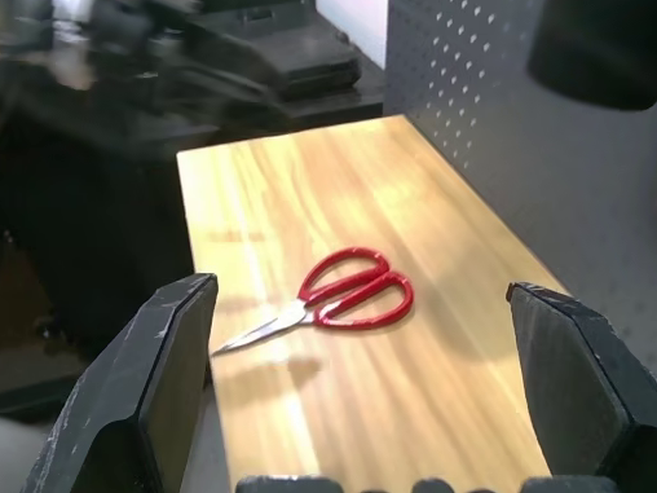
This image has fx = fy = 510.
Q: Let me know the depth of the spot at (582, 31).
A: ~214 mm
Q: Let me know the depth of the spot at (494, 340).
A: ~385 mm
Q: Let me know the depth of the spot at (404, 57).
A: ~648 mm
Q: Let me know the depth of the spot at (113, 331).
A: ~1057 mm
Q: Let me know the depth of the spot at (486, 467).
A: ~310 mm
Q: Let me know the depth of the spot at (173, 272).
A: ~843 mm
